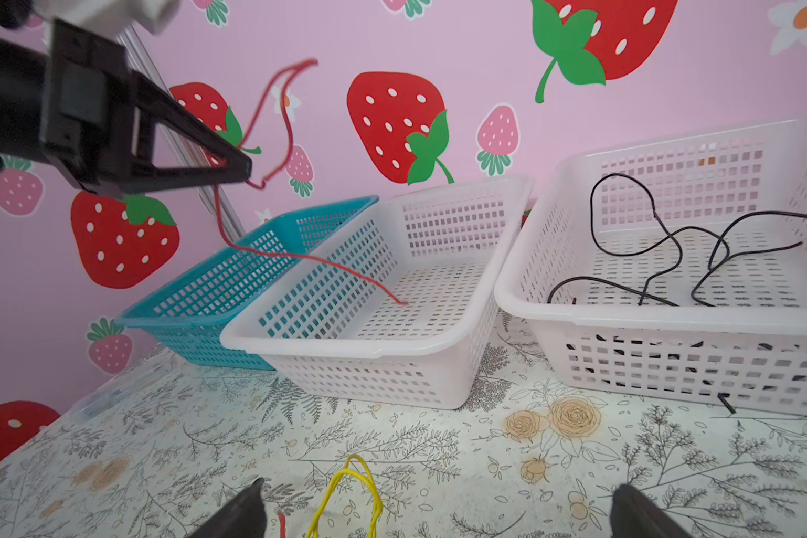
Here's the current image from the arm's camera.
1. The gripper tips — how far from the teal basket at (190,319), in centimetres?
41.0 cm.
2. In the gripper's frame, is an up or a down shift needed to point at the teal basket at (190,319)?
Down.
